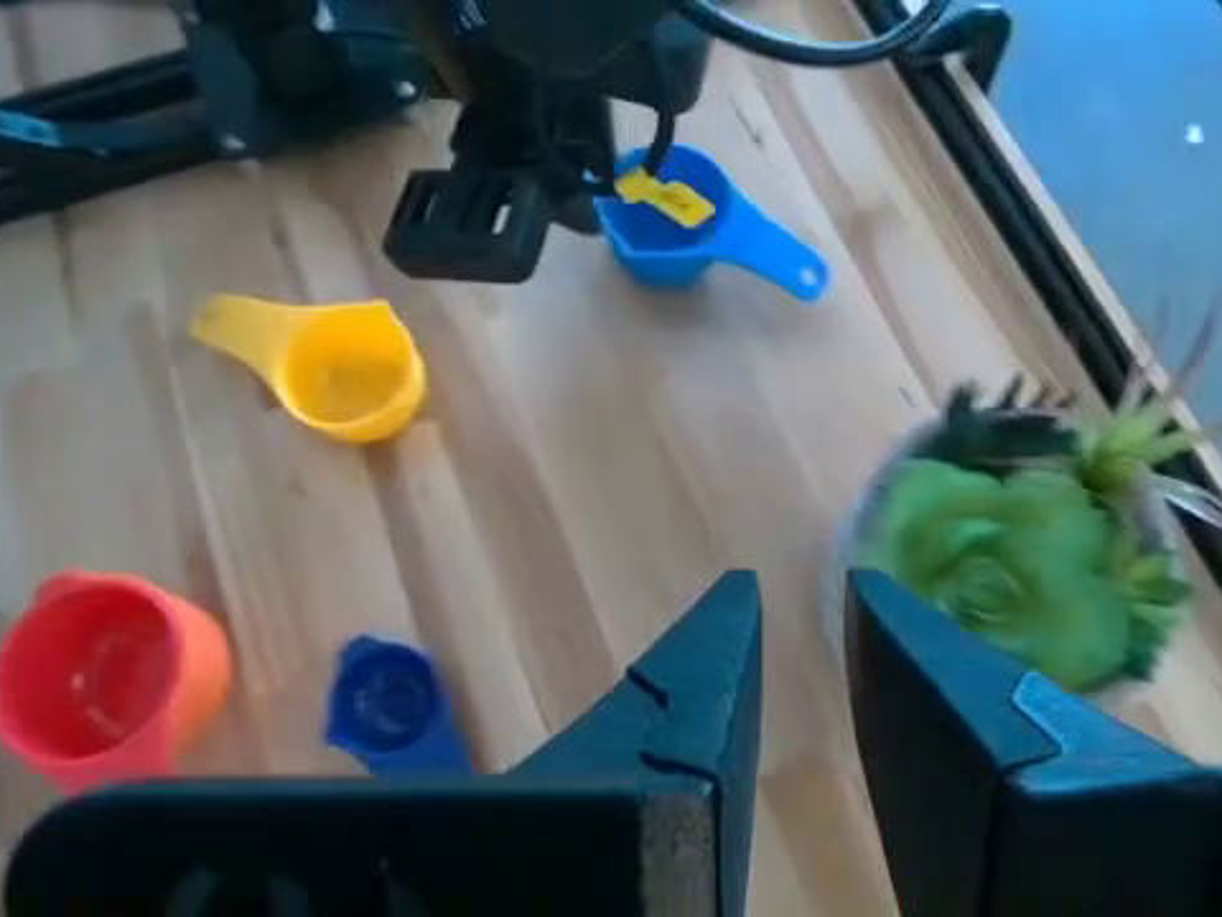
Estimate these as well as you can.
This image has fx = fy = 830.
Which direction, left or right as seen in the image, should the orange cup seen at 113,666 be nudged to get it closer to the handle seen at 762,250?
right
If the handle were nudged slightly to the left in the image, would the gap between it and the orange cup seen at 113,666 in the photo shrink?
yes
